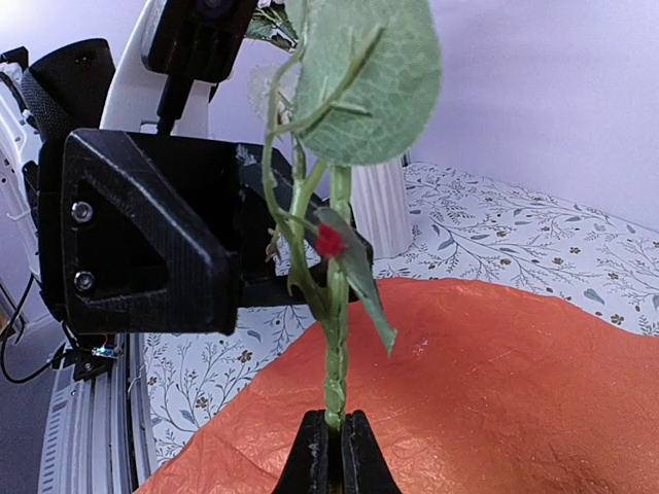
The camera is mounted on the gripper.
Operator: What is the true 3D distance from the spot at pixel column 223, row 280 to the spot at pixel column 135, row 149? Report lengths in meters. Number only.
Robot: 0.054
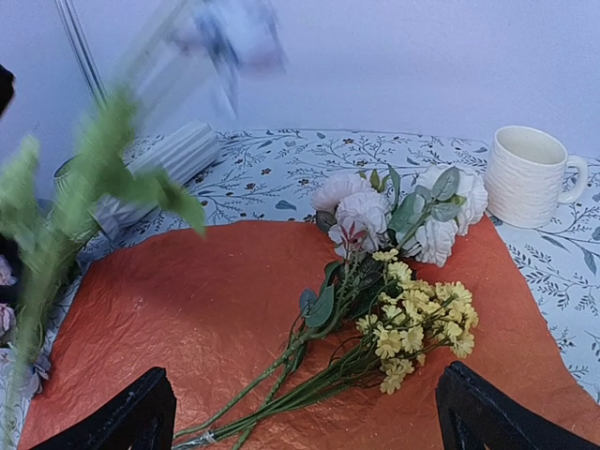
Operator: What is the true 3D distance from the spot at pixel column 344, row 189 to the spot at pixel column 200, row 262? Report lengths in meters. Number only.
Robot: 0.170
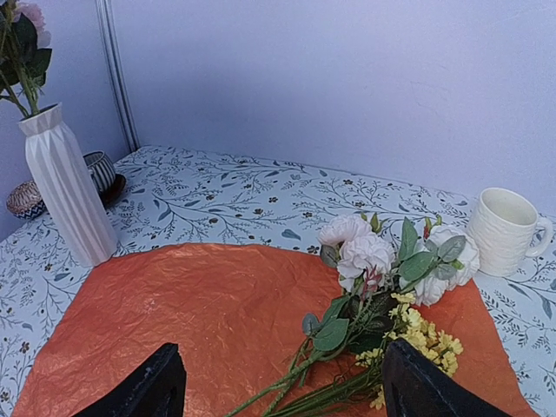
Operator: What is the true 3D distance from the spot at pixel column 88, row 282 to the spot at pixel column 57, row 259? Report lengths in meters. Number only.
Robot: 0.114
